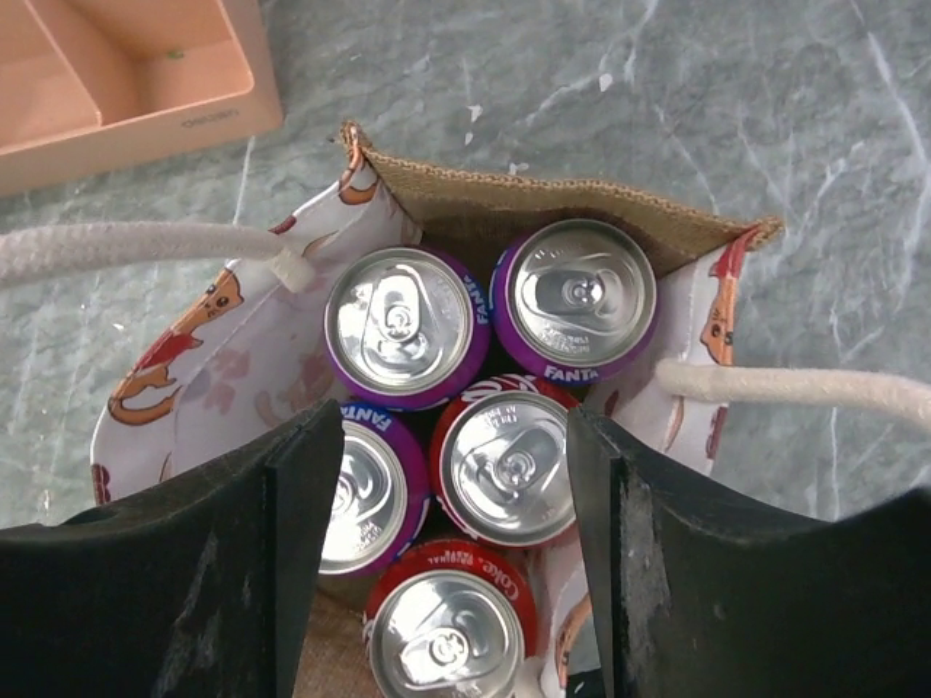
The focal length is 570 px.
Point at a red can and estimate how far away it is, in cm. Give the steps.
Position in the image: (499, 473)
Edges: (499, 544), (505, 374)
Size in the image = √((505 - 499)² + (544 - 374)²) = 170 px
True size ≈ 6.0 cm
Distance from the camera = focal length × true size / size in the image = 570 × 6.0 / 170 = 20.1 cm
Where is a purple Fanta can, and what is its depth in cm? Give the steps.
Position in the image: (573, 290)
Edges: (500, 340), (649, 266)
Size in the image = √((649 - 500)² + (340 - 266)²) = 166 px
True size ≈ 5.9 cm
Distance from the camera = focal length × true size / size in the image = 570 × 5.9 / 166 = 20.3 cm
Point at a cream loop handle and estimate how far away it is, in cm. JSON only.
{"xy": [896, 396], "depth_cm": 13.2}
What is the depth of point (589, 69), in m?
0.331
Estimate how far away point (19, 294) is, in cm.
33.1
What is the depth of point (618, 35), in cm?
33.2
